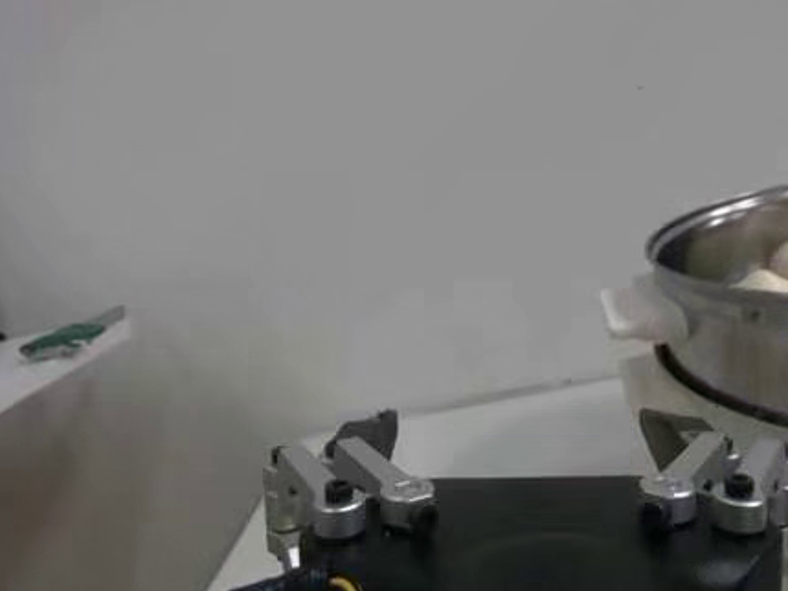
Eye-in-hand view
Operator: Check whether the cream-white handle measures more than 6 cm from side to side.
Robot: nope
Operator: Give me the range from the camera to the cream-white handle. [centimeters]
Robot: 37.2
